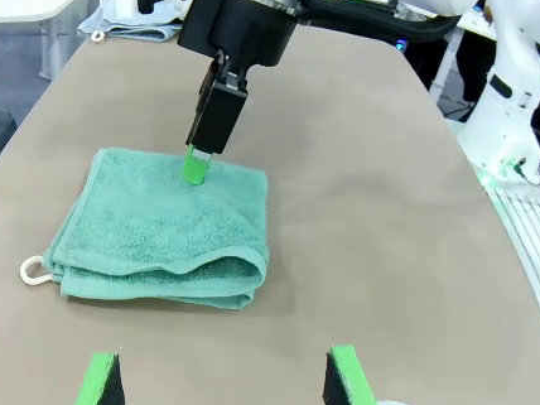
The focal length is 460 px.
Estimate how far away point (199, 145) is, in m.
0.377
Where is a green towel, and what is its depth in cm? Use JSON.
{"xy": [144, 232], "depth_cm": 40.7}
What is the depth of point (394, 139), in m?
0.588
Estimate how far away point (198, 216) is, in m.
0.430
